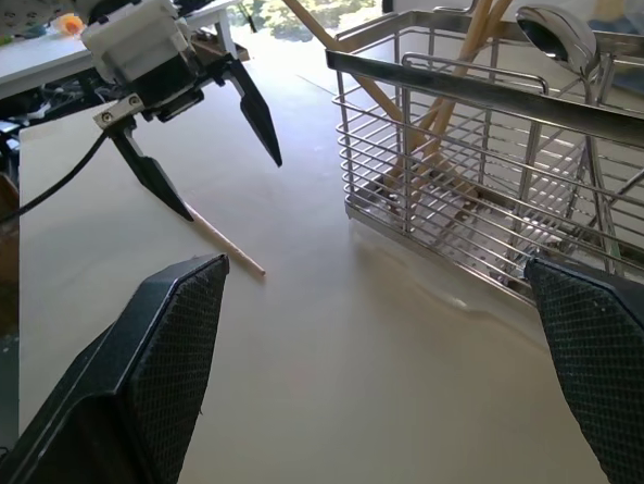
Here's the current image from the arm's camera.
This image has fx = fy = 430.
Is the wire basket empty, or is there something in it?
The wire basket has some utensils standing in it.
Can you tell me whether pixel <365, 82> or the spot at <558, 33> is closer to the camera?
spot at <558, 33>
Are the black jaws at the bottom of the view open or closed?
Wide open
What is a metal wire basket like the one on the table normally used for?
It is normally used for holding and draining kitchen utensils or dishes.
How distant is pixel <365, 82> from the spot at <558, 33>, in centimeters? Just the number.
9.9
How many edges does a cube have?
Twelve
